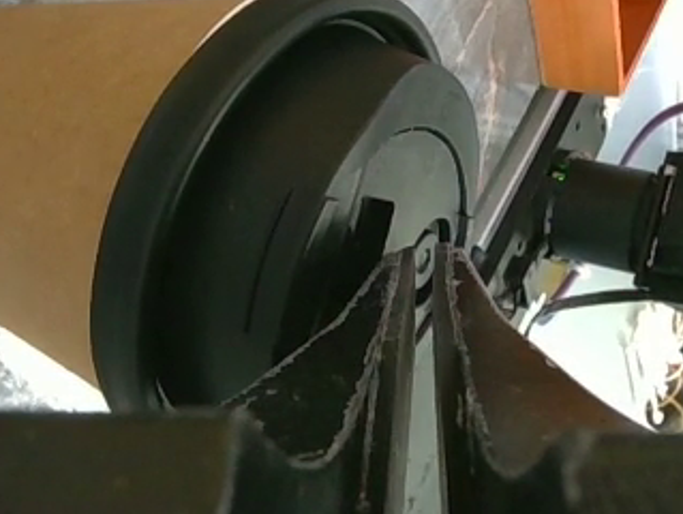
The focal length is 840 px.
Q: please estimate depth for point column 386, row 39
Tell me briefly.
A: From where the picture was taken, point column 386, row 39 is about 0.146 m away.
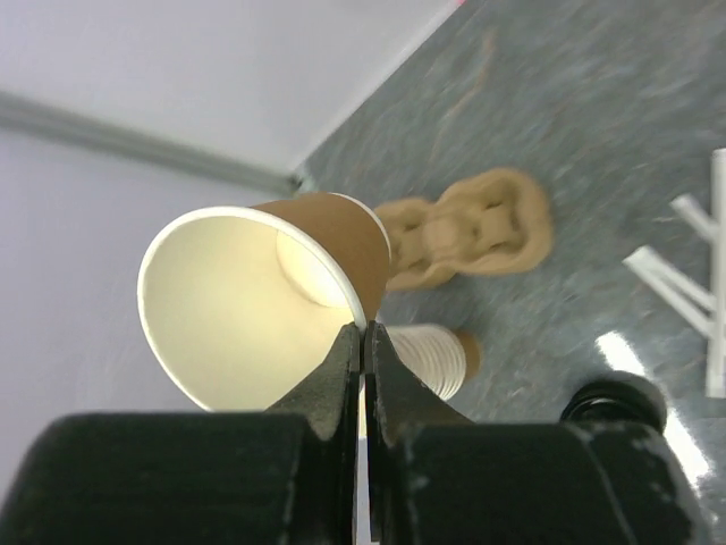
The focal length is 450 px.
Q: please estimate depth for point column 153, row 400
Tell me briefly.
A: From where the picture was taken, point column 153, row 400 is about 0.434 m away.
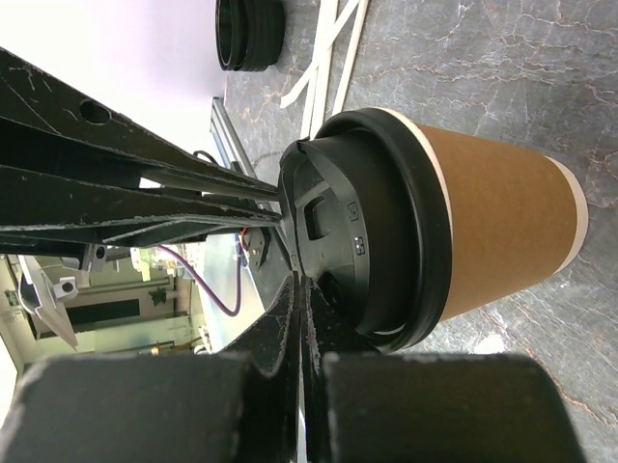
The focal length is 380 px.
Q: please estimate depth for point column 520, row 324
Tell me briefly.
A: From where the picture was taken, point column 520, row 324 is about 0.185 m away.
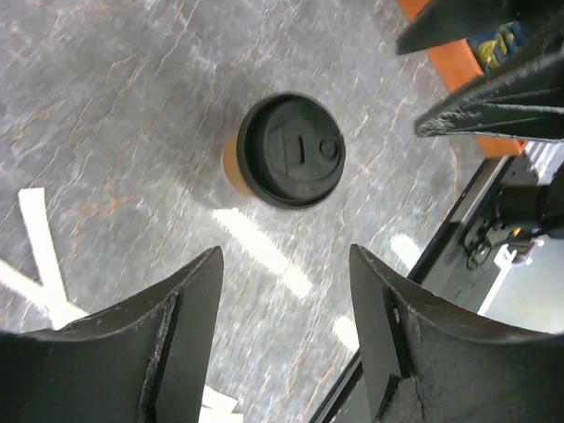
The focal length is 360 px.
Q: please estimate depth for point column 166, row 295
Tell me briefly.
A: From where the picture was taken, point column 166, row 295 is about 0.095 m away.
